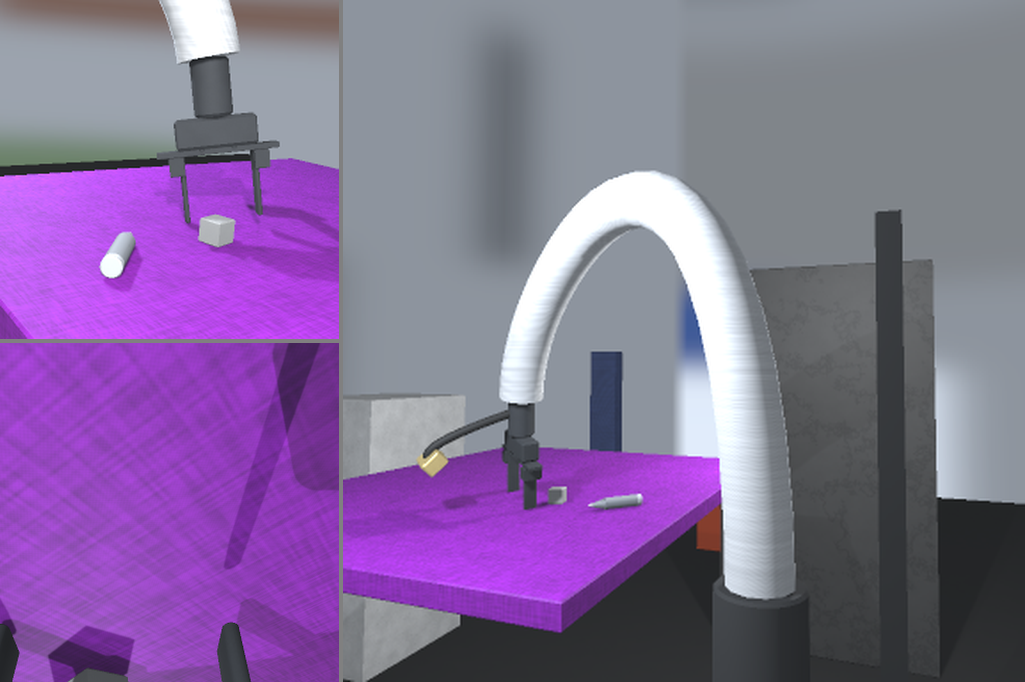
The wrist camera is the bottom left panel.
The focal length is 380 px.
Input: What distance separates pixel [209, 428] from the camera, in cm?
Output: 9 cm.
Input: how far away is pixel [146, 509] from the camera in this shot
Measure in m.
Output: 0.11 m.
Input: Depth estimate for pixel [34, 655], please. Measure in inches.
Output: It's roughly 6 in from the lens.
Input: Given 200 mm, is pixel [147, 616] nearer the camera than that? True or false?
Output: true
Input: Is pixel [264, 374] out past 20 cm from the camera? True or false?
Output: false
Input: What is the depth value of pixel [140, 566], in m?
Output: Depth: 0.12 m.
